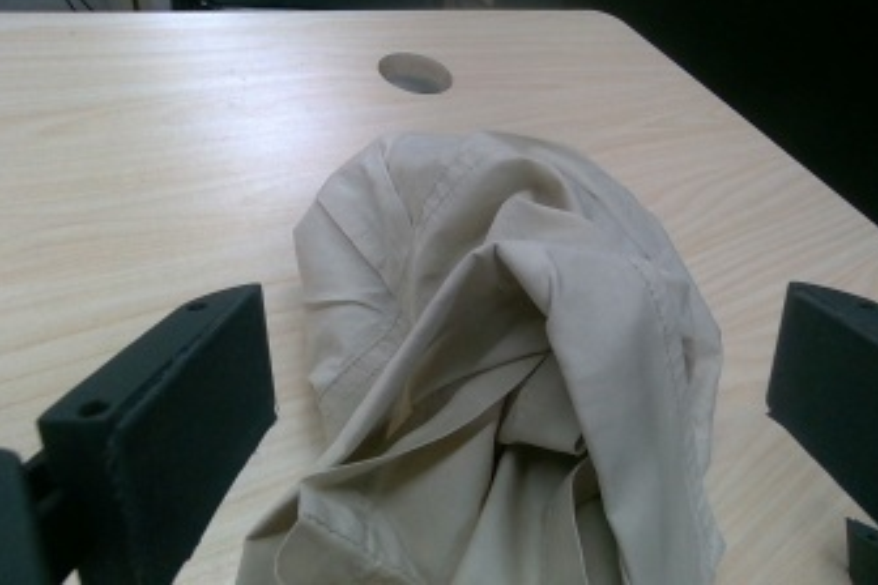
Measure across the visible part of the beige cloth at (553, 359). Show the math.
True size ≈ 13.3 cm
Opposite edges: (309, 359), (719, 359)
Size in the image = 719 - 309 = 410 px
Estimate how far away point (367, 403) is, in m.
0.126
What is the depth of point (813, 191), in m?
0.395
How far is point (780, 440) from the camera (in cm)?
24.4
